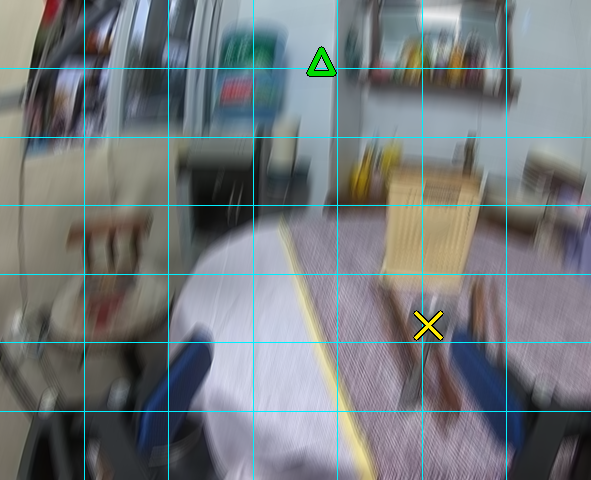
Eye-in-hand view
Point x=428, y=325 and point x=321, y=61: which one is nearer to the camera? Point x=428, y=325.
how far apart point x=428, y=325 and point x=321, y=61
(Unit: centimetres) 106.9 cm.
